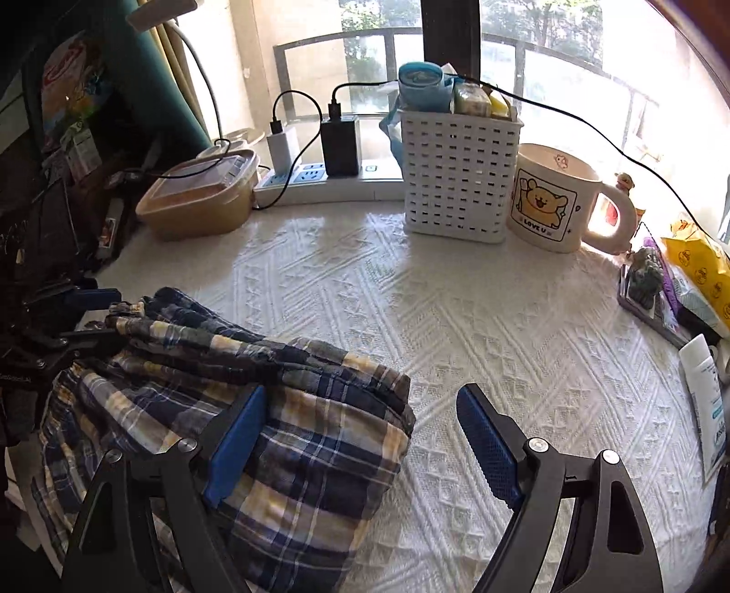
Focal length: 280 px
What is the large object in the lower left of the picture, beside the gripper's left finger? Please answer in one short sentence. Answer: It is a crumpled plaid cloth.
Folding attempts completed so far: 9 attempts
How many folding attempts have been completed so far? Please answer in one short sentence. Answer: So far, 9 folding attempts have been completed.
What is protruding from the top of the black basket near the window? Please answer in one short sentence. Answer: The basket near the window is white rather than black, and a light blue item protrudes from its top.
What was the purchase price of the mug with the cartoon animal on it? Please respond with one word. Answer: Unknown
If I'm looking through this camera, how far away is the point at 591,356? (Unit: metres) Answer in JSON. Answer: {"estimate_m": 0.147}
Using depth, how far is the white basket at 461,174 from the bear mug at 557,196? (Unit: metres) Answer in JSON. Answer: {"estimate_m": 0.088}
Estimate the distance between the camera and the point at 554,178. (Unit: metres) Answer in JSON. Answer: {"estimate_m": 0.172}
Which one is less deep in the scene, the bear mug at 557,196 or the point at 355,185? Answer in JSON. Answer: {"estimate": "bear mug at 557,196"}
